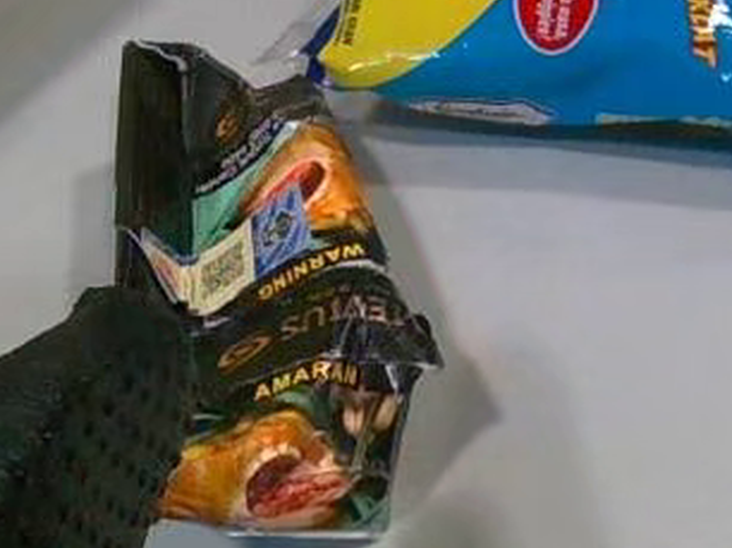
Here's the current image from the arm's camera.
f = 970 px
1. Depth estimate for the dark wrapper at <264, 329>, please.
around 16.8 centimetres
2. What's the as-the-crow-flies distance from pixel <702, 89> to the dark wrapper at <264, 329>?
around 11.4 centimetres
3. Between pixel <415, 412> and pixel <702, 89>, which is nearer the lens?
pixel <415, 412>
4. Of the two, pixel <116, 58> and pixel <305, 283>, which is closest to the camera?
pixel <305, 283>
